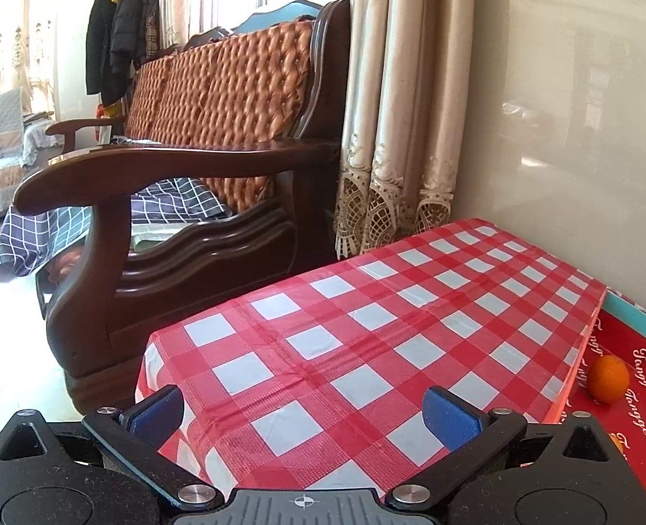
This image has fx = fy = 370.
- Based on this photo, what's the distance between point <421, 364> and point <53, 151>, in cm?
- Somewhere around 222.3 cm.
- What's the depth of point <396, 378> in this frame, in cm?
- The depth is 24.8 cm.
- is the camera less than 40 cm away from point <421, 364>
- yes
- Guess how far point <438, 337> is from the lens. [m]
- It's 0.292 m away.
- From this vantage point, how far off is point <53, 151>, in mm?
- 1610 mm.
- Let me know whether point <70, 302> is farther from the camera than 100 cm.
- no
